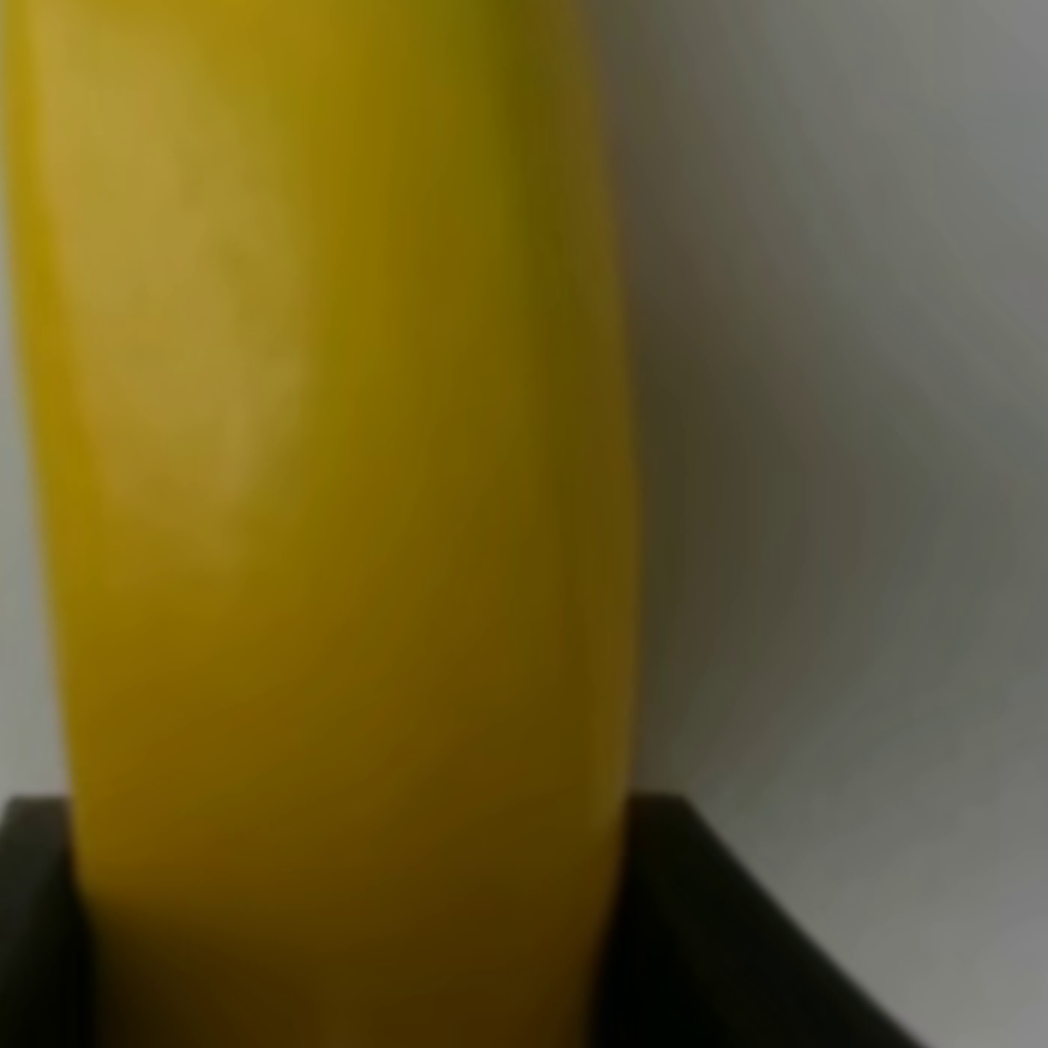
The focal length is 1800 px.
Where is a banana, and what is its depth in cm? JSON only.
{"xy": [318, 396], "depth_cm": 8.7}
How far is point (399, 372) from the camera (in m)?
0.087
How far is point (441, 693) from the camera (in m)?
0.090
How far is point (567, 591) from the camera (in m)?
0.092
